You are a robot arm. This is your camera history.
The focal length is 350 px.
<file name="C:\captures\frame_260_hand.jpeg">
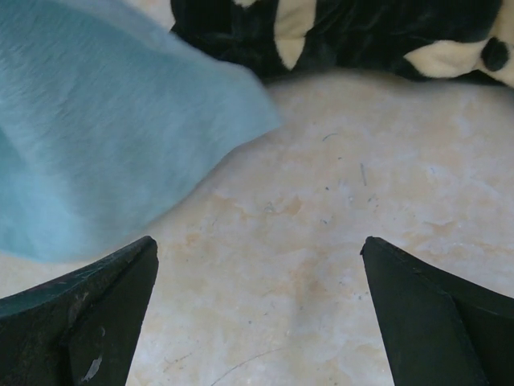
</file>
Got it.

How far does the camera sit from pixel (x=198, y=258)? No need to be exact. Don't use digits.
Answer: three hundred fifty-eight millimetres
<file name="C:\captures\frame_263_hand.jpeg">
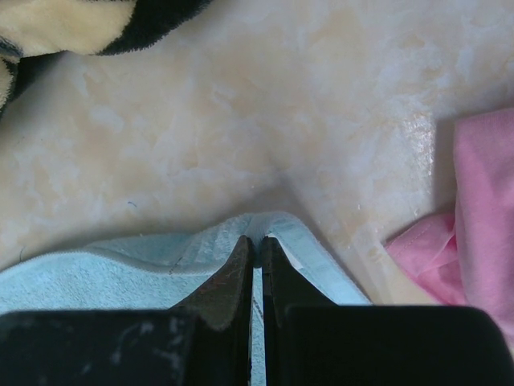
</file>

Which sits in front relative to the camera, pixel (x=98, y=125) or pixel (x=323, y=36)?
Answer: pixel (x=323, y=36)
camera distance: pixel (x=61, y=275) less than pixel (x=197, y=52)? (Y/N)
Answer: N
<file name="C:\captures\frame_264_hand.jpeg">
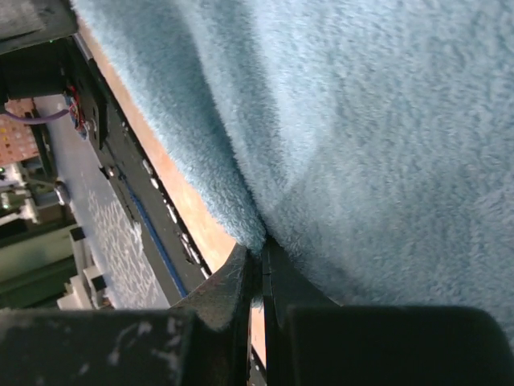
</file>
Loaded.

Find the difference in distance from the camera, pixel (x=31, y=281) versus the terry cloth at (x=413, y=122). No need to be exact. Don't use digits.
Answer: three thousand nine hundred twenty-four millimetres
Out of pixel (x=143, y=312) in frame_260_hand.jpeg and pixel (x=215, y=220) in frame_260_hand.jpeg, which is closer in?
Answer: pixel (x=143, y=312) in frame_260_hand.jpeg
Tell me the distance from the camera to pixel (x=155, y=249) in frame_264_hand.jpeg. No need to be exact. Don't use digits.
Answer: three hundred twenty-nine millimetres
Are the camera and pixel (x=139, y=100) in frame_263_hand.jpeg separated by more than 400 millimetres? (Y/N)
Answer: N
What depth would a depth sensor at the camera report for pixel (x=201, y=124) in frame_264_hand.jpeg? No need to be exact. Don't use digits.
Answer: one hundred thirty millimetres
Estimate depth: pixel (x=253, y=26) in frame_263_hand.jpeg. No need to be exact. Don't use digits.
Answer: one hundred ninety-two millimetres
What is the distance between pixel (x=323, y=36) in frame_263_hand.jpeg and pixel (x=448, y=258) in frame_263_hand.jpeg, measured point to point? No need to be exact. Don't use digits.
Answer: one hundred thirty-three millimetres
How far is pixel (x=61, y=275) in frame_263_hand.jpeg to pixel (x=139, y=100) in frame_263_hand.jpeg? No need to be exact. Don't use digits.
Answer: one hundred thirty-nine millimetres
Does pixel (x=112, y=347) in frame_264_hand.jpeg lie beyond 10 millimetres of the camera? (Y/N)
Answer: Y
